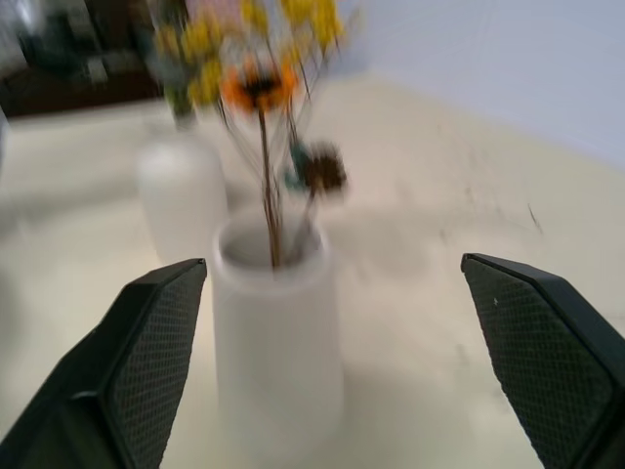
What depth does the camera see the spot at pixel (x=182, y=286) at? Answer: Approx. 8.6 cm.
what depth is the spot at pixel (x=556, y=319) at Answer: Approx. 6.6 cm.
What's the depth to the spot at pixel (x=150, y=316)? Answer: Approx. 6.9 cm.
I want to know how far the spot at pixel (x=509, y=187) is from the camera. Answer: Approx. 47.0 cm.
